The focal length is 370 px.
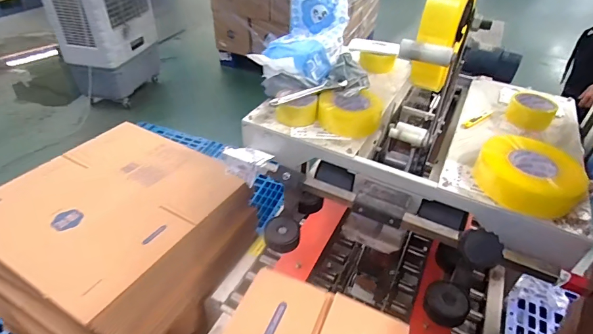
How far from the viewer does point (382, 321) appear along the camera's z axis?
595 millimetres

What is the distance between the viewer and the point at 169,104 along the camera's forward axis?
250.1cm

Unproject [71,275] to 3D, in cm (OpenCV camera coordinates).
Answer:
(-51.9, 25.1, 86.4)

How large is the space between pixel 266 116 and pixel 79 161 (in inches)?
27.42

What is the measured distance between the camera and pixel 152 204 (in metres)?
1.06

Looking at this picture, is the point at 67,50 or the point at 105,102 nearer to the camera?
the point at 67,50

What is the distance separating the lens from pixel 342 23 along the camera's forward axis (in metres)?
0.85

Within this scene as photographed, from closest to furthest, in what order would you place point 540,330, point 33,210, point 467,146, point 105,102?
point 467,146 < point 33,210 < point 540,330 < point 105,102

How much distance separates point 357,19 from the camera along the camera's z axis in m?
2.63

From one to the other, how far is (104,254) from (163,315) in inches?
8.47

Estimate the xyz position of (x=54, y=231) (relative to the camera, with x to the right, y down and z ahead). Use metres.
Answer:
(-0.616, 0.164, 0.950)

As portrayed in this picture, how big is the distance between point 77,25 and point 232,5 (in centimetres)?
97.8

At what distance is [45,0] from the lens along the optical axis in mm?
1995

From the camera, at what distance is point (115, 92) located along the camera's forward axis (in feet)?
7.68

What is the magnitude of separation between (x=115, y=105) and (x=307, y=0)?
6.355ft

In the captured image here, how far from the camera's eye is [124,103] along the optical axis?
7.876 feet

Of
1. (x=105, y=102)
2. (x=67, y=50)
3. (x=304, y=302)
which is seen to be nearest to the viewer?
(x=304, y=302)

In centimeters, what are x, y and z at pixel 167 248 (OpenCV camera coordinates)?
(-32.7, 20.6, 94.2)

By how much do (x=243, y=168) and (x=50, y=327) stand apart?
0.64 m

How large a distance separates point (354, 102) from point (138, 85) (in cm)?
205.1

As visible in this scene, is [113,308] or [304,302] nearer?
[304,302]

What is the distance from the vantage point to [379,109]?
31.19 inches
